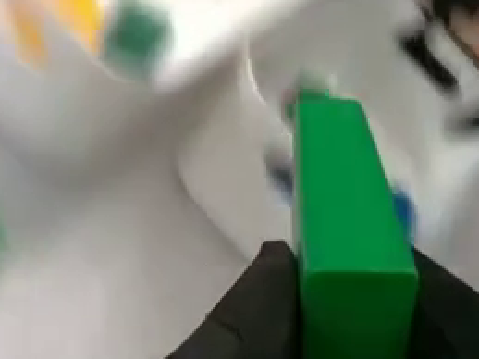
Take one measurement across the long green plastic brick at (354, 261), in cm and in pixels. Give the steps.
Physical span ≈ 1.5 cm
Opposite edges: (303, 263), (414, 259)
Span in pixels = √((414 − 303)² + (263 − 259)²) = 111 px
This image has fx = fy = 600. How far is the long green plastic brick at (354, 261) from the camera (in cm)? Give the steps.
Distance = focal length × physical span ÷ span in pixels = 600 × 1.5 ÷ 111 = 8.1 cm
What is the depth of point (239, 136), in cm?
26.4
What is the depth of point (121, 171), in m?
0.283
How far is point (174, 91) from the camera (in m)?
0.251
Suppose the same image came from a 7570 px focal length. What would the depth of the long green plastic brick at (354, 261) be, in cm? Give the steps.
Distance = focal length × physical span ÷ span in pixels = 7570 × 1.5 ÷ 111 = 102.3 cm
